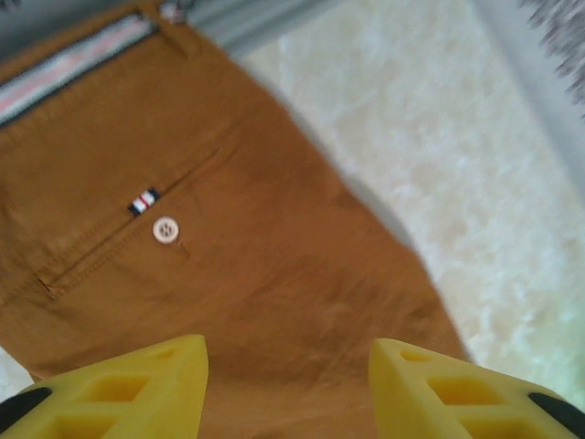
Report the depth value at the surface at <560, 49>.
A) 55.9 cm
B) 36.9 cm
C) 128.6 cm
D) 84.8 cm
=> B
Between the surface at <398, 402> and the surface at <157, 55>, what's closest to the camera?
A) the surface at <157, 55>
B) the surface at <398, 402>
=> B
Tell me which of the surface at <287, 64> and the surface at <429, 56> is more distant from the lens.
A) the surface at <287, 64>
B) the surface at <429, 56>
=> B
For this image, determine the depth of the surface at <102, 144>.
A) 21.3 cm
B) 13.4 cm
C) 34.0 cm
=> A
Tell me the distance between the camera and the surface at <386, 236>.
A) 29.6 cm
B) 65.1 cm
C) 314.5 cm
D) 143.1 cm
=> A
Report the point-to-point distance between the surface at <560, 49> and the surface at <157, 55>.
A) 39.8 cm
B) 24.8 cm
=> A
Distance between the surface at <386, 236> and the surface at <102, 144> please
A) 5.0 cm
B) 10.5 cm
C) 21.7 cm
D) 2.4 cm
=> C
